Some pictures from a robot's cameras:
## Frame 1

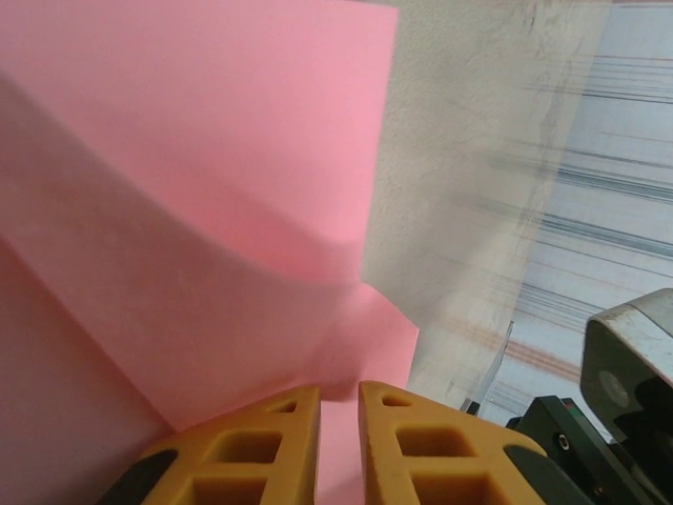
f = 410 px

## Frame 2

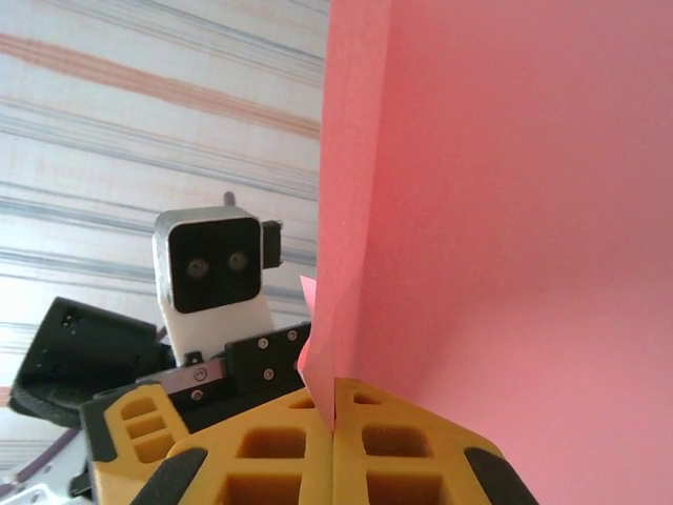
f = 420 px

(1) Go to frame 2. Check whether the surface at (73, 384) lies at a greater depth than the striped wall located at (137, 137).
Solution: no
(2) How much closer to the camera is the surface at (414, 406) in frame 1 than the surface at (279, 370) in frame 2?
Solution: 11.8cm
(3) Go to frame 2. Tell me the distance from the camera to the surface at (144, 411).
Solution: 14.3cm
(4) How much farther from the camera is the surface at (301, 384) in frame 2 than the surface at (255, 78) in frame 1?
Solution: 13.6cm
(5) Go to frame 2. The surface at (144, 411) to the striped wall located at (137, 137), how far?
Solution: 58.1cm
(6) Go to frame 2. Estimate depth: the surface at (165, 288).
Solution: 17.9cm
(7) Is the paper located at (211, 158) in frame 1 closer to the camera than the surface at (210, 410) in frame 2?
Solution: yes
